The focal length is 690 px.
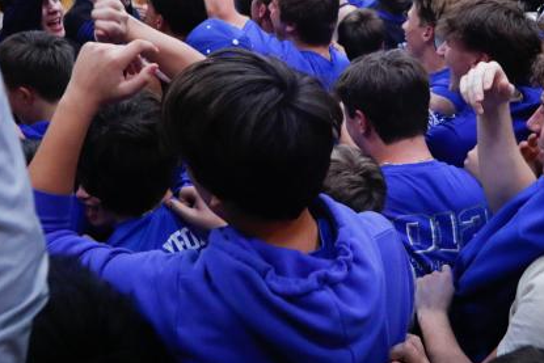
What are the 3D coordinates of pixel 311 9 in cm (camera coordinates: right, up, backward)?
(17, 75, -299)

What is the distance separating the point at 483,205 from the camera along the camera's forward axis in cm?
196

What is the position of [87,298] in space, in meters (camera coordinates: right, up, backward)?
(-0.28, -0.18, -1.15)

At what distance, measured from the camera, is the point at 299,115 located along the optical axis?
1.21m

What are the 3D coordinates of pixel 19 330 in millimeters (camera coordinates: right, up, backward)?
(-258, -151, -790)

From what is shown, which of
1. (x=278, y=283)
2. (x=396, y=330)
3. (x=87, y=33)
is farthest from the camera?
(x=87, y=33)

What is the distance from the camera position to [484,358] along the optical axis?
1.63m

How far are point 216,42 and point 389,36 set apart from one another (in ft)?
4.96

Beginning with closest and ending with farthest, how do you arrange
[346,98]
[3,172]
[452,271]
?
[3,172]
[452,271]
[346,98]

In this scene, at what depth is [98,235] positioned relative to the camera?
197cm

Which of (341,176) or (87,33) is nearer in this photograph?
(341,176)

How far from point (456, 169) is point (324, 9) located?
4.05 feet

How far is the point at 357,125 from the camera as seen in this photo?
84.7 inches

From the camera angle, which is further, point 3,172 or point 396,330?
point 396,330

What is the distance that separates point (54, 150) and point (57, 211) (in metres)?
0.12

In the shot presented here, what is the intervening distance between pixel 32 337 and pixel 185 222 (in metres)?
0.65

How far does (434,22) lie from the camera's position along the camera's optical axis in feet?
10.1

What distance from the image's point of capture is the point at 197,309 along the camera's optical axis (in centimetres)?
121

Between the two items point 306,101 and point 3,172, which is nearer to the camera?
point 3,172

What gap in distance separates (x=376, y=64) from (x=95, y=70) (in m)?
0.97

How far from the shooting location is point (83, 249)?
1.35m

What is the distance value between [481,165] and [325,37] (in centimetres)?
135

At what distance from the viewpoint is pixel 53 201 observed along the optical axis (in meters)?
1.40
